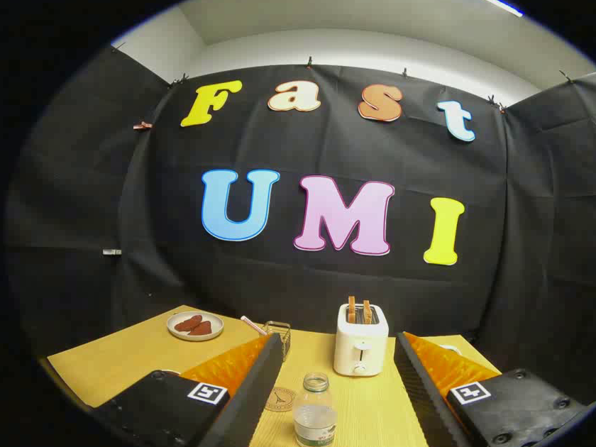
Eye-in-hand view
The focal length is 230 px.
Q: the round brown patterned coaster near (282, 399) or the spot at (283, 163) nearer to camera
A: The round brown patterned coaster near (282, 399)
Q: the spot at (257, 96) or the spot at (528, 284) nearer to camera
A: The spot at (528, 284)
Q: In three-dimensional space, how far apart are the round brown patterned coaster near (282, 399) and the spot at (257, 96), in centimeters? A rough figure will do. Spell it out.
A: One hundred twenty-eight centimetres
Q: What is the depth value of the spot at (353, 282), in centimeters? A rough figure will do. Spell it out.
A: Eighty centimetres
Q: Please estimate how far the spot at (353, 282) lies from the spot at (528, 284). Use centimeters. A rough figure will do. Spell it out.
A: Seventy-five centimetres
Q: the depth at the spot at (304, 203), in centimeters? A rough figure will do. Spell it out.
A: Eighty-six centimetres
